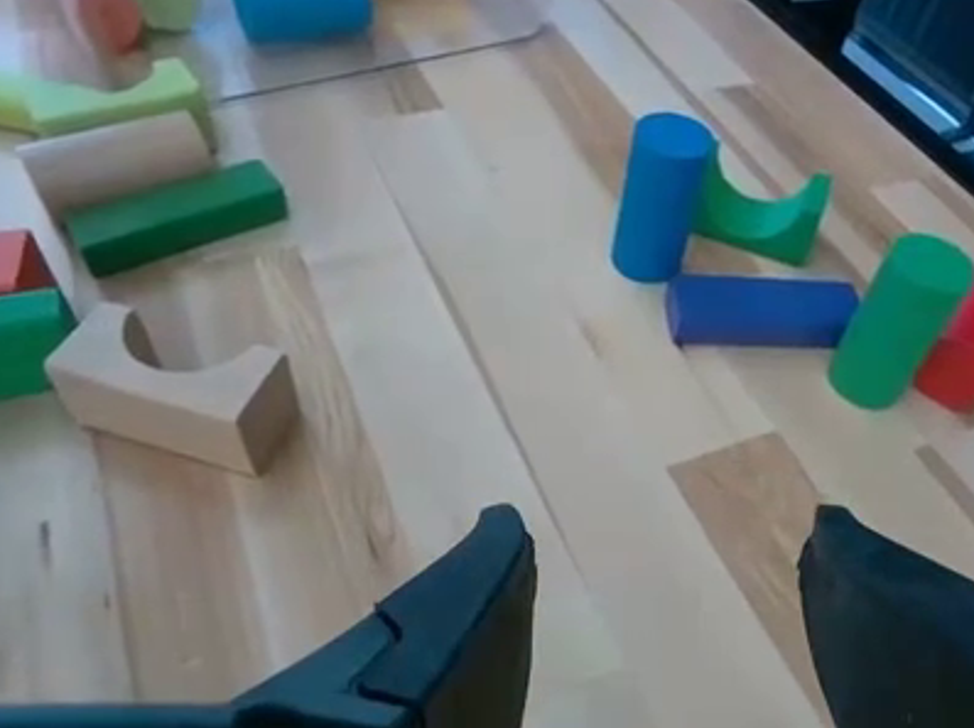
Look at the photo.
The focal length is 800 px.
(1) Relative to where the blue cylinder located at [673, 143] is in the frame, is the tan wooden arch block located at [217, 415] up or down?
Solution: down
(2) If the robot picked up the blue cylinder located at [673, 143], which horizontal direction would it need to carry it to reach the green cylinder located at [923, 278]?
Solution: right
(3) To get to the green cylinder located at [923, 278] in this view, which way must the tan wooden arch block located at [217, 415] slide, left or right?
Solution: right
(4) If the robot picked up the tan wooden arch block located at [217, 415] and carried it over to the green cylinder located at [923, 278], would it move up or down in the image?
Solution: up
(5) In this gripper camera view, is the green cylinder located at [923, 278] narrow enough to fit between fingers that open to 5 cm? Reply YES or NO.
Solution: YES
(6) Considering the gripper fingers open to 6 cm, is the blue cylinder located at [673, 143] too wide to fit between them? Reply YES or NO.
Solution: NO
